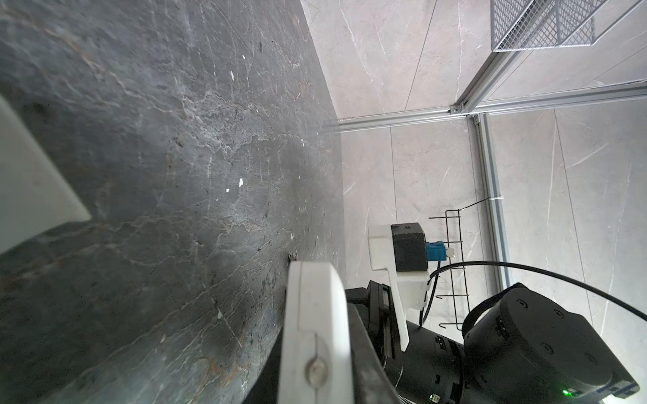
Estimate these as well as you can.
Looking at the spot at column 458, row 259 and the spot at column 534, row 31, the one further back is the spot at column 458, row 259.
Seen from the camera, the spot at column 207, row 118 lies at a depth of 13.0cm.
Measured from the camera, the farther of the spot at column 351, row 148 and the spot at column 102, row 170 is the spot at column 351, row 148.
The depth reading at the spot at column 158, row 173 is 9.9cm.
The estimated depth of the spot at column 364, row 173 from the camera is 83.2cm.
